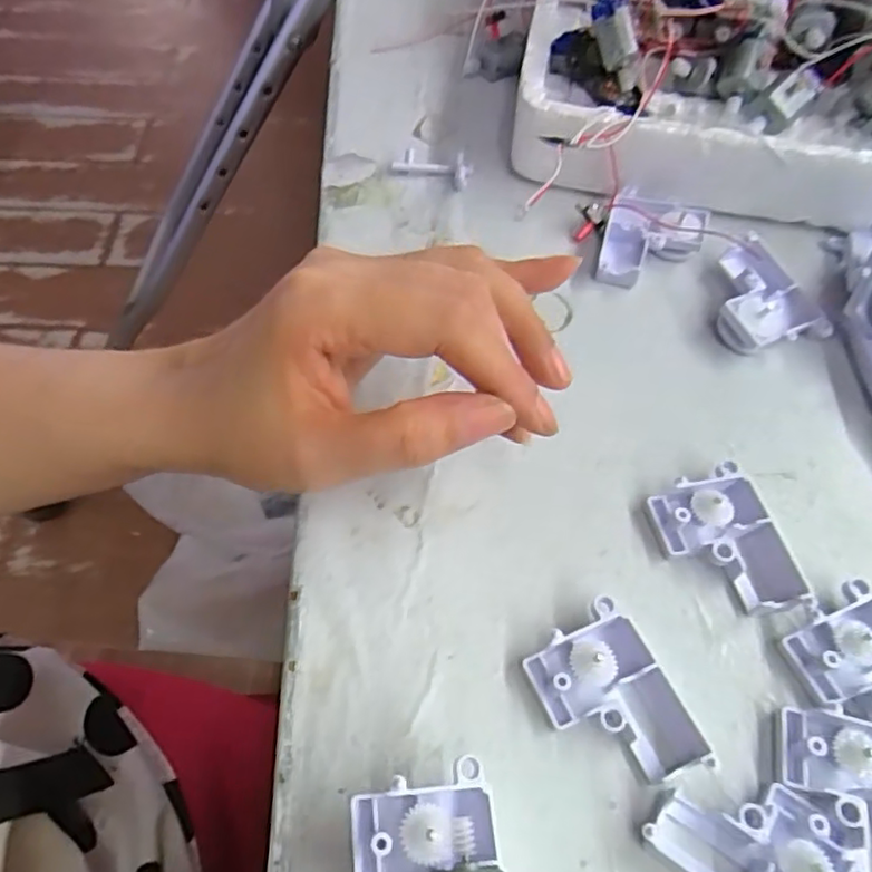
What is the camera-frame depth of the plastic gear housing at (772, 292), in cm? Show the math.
Opposite edges: (739, 239), (824, 337)
True size across the view: about 5.4 cm
Apparent size = sqrt((824 - 739)^2 + (337 - 239)^2) = 130 px
Focal length: about 710 px
Depth = focal length * true size / apparent size = 710 * 5.4 / 130 = 29.5 cm
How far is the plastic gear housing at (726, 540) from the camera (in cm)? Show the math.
Opposite edges: (683, 478), (758, 612)
True size across the view: about 5.1 cm
Apparent size = sqrt((758 - 683)^2 + (612 - 478)^2) = 154 px
Depth = focal length * true size / apparent size = 710 * 5.1 / 154 = 23.5 cm
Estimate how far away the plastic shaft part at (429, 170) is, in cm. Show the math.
Opposite edges: (390, 164), (467, 183)
True size across the view: about 3.8 cm
Apparent size = sqrt((467 - 390)^2 + (183 - 164)^2) = 79 px
Depth = focal length * true size / apparent size = 710 * 3.8 / 79 = 34.2 cm
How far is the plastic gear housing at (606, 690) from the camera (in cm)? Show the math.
Opposite edges: (557, 630), (653, 784)
True size across the view: about 5.3 cm
Apparent size = sqrt((653 - 557)^2 + (784 - 630)^2) = 181 px
Depth = focal length * true size / apparent size = 710 * 5.3 / 181 = 20.8 cm
